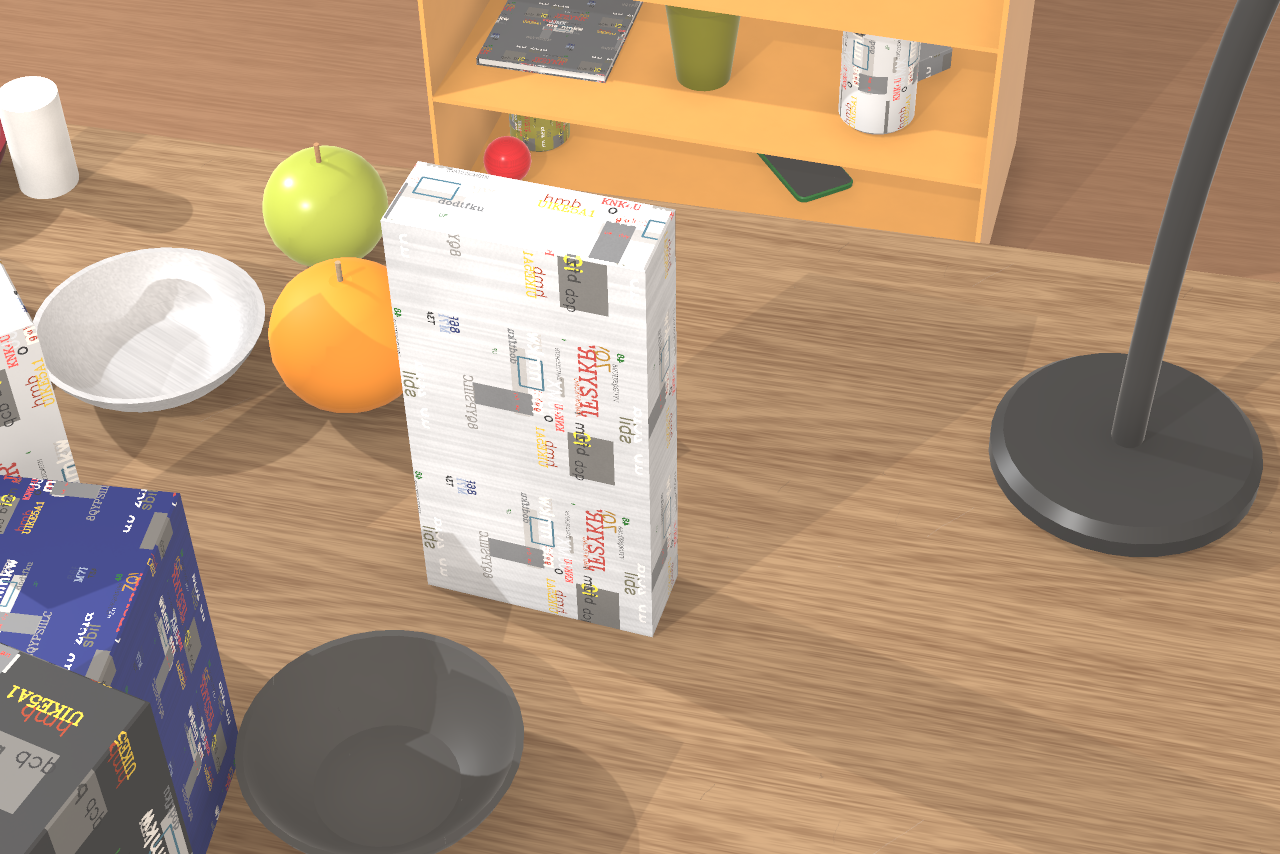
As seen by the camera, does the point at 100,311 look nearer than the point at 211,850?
No

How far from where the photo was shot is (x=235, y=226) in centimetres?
106.4

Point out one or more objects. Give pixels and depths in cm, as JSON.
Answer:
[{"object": "box", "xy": [539, 391], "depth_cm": 79.2}]

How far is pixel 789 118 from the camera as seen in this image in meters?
2.294

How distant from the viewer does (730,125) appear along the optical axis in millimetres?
2287

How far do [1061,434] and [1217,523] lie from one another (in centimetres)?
7.7

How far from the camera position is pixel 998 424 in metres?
0.934

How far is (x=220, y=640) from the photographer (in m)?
0.876

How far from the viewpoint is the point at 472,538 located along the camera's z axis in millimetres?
864

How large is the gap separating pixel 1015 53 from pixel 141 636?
1.708 m

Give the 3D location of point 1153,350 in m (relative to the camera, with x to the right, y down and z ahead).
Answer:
(0.210, -0.031, 0.880)

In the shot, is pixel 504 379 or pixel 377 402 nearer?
pixel 504 379

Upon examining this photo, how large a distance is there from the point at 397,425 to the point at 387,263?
0.201 meters

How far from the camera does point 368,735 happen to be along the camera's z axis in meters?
0.835

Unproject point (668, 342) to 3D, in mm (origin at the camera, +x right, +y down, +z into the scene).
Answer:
(10, -31, 791)

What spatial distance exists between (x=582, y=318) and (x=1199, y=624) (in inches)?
11.69

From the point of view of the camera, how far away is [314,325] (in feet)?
3.032

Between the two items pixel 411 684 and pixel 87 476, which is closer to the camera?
pixel 411 684
